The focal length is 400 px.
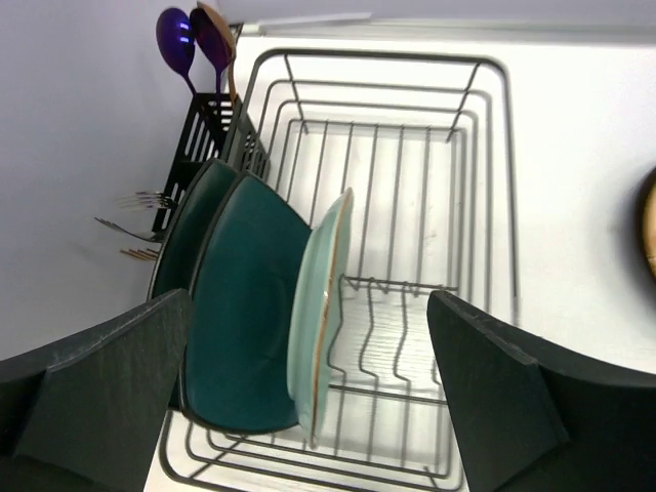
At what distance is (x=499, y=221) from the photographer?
44.0 cm

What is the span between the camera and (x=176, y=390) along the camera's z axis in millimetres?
231

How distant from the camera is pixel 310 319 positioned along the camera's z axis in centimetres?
23.3

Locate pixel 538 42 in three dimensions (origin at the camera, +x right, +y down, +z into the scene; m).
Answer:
(0.280, -0.274, 0.517)

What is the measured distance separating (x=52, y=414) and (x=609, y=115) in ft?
1.920

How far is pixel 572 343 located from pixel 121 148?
487 mm

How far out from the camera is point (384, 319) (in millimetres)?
419

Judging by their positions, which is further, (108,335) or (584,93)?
(584,93)

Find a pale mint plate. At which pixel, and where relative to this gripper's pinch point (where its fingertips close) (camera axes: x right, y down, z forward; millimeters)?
(323, 297), offset (5, 9, 83)

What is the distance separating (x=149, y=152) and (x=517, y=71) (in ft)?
1.510

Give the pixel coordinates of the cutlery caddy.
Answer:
[210, 123]

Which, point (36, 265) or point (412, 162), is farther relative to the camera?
point (412, 162)

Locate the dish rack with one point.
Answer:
(379,57)

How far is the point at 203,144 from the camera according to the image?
41.4 cm

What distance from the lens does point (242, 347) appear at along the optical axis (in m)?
0.287

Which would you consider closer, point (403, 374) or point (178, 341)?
point (178, 341)

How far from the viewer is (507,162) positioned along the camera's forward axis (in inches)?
18.07

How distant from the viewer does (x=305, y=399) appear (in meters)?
0.232

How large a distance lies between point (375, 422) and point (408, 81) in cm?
41.4

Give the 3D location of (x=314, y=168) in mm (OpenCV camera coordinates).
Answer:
(-12, -101, 486)
